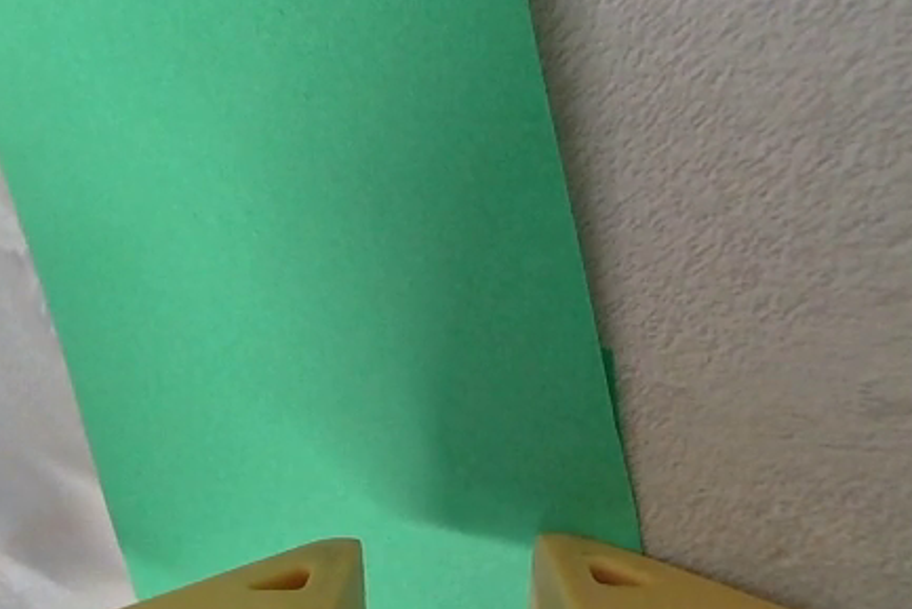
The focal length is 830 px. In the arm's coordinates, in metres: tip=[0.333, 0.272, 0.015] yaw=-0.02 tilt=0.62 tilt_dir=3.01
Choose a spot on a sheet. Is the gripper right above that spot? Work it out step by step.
Sheet: at (268, 152)
Going straight down, the gripper lands at: (477, 551)
Offset right in the image ≈ -0.029 m
Offset up in the image ≈ 0.043 m
Image right, in the arm's axes = (cos(yaw), sin(yaw)) = (cos(-0.02), sin(-0.02)) = (1.000, -0.020)
Image up, in the arm's axes = (-sin(yaw), cos(yaw)) = (0.020, 1.000)
Move = offset right · image right + offset up · image up = -0.029 · (1.000, -0.020) + 0.043 · (0.020, 1.000) = (-0.028, 0.044) m
Target = tip + move = (0.333, 0.272) + (-0.028, 0.044) = (0.305, 0.316) m
Length of the move = √((-0.028)² + 0.044²) = 0.052 m
Lined up (within 0.02 m)? 0.052 ≥ 0.02, so no
